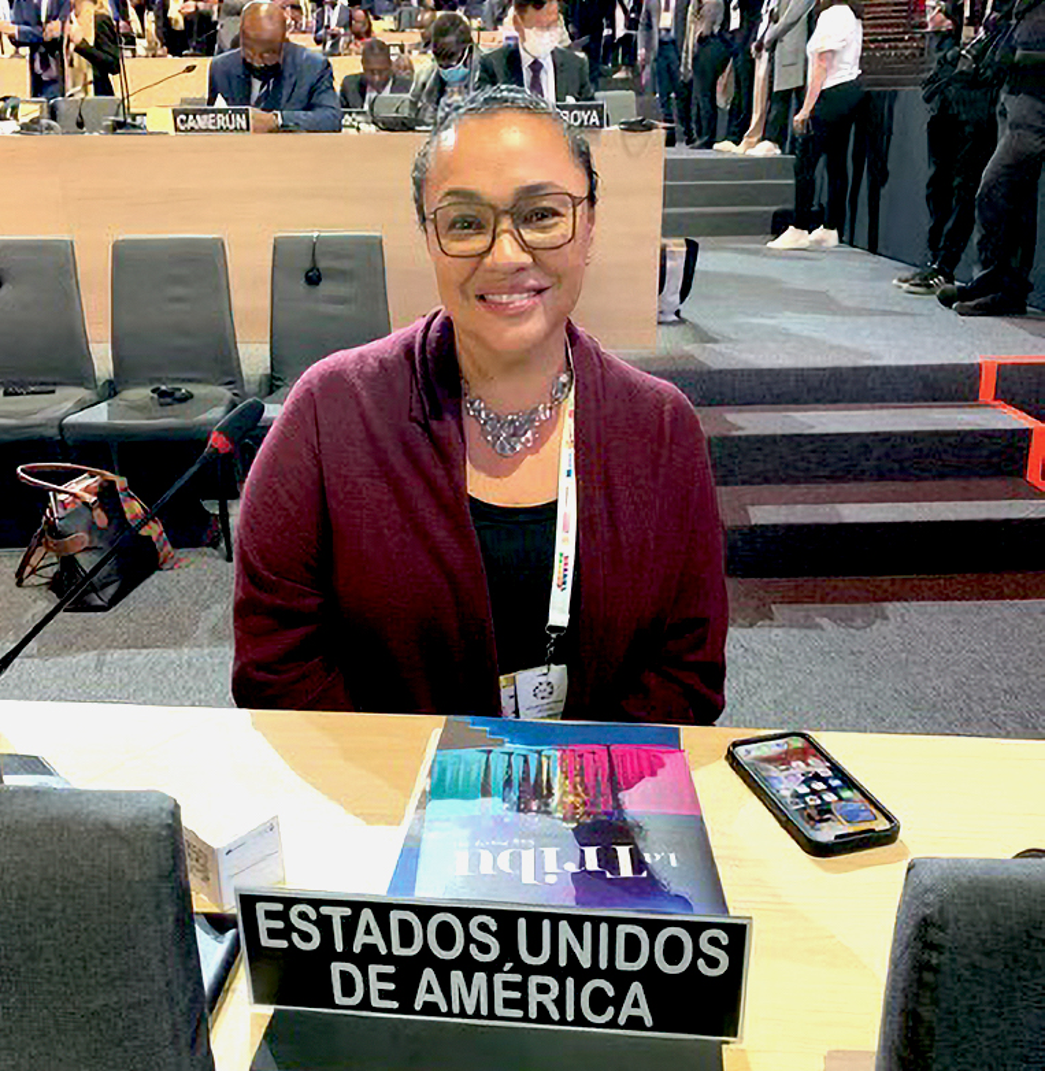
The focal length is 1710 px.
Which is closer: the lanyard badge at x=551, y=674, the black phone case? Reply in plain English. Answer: Of the lanyard badge at x=551, y=674 and the black phone case, the camera is closer to the black phone case.
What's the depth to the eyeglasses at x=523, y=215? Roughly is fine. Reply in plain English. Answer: The eyeglasses at x=523, y=215 are at a depth of 1.3m.
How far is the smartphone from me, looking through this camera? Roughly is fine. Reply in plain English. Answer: The depth at the smartphone is 1.3m.
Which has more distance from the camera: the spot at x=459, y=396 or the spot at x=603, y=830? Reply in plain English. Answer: Of the spot at x=603, y=830 and the spot at x=459, y=396, the one farther from the camera is the spot at x=459, y=396.
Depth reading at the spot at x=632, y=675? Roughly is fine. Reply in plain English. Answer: The spot at x=632, y=675 is at a depth of 1.5m.
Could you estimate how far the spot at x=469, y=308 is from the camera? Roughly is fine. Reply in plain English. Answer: The depth of the spot at x=469, y=308 is 1.4m.
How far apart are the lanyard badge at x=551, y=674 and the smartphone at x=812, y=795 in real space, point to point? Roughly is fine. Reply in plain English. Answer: A string stretched from the lanyard badge at x=551, y=674 to the smartphone at x=812, y=795 would measure 0.3m.
